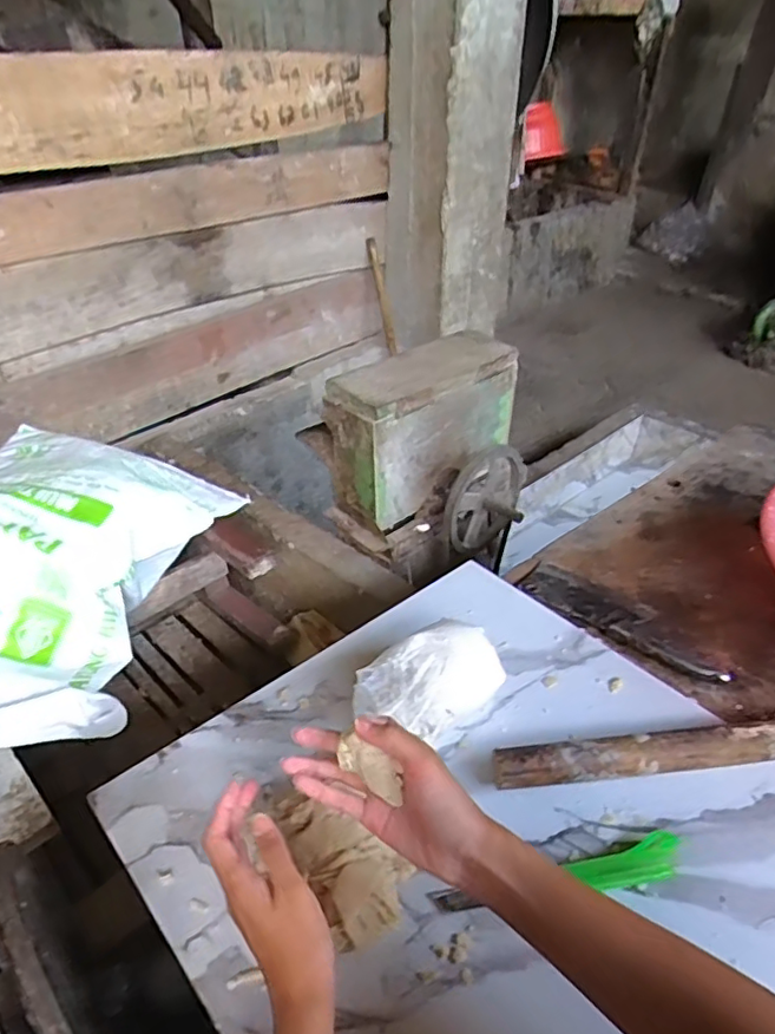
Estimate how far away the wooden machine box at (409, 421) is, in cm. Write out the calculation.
Opposite edges: (390, 356), (390, 532)
Actual span ~ 31.5 cm
Span in the image = 532 - 356 = 176 px
Focal length ~ 660 px
Depth = focal length * actual span / span in the image = 660 * 31.5 / 176 = 118.1 cm
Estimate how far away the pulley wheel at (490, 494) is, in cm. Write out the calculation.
Opposite edges: (481, 452), (481, 551)
Actual span ~ 17.3 cm
Span in the image = 551 - 452 = 99 px
Depth = focal length * actual span / span in the image = 660 * 17.3 / 99 = 115.3 cm
